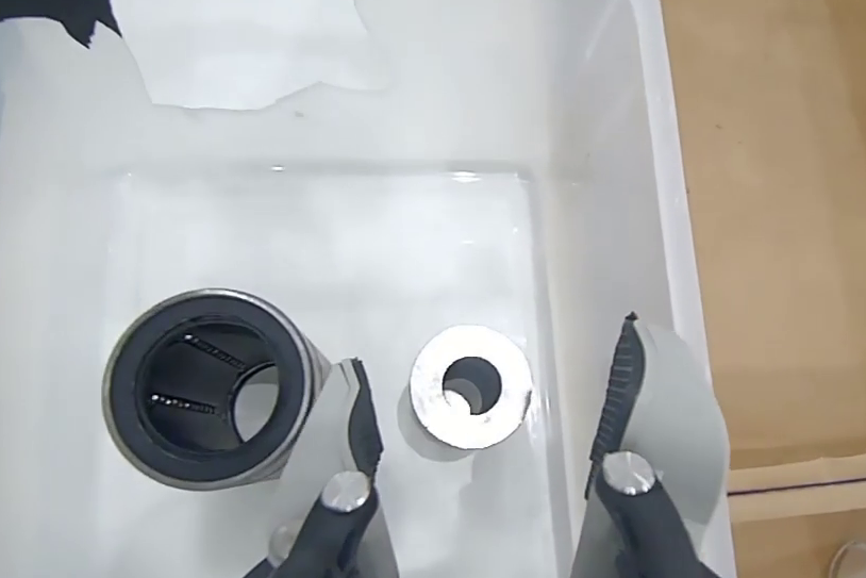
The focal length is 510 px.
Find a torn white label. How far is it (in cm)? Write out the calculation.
Location: (237, 48)
Endpoints: (123, 38), (369, 38)
Size in the image = 369 - 123 = 246 px
True size ≈ 7.0 cm
Distance = focal length × true size / size in the image = 510 × 7.0 / 246 = 14.5 cm
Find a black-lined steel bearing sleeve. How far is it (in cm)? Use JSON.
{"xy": [206, 399], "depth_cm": 16.3}
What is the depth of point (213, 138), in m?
0.19
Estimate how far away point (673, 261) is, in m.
0.12
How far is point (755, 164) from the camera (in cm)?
24.4
